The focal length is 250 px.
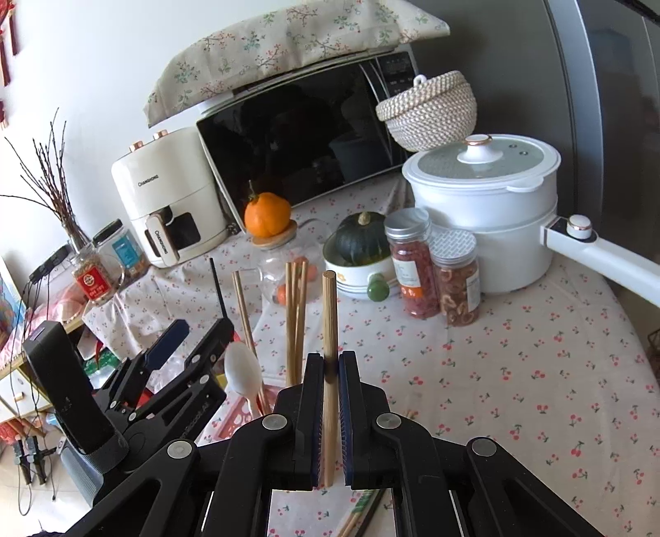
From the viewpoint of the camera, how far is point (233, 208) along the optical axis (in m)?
0.577

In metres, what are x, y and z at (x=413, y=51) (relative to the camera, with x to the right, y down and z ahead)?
(0.183, -0.508, 0.529)

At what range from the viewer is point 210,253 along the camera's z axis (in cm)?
66.3

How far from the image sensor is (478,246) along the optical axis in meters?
0.350

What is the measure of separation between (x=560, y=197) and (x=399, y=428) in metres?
0.651

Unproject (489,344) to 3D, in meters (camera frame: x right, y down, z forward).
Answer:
(0.200, 0.084, 0.345)

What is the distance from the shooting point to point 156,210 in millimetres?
581

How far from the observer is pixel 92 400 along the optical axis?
117 mm

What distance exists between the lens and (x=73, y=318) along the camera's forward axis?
0.653m

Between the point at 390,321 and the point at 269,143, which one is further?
the point at 269,143

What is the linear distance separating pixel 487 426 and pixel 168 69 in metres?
0.702

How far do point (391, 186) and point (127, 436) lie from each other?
673 mm

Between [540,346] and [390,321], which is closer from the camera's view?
[540,346]

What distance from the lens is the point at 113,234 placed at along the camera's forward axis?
61.1cm

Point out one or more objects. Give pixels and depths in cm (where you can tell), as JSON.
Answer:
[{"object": "basket", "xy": [239, 417]}, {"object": "wooden stick", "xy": [330, 313], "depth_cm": 12.7}, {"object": "white electric pot", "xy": [487, 198], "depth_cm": 30.9}]

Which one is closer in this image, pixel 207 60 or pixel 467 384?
pixel 467 384

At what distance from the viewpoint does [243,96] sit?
47.4 cm

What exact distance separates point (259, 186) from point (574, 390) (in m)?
0.609
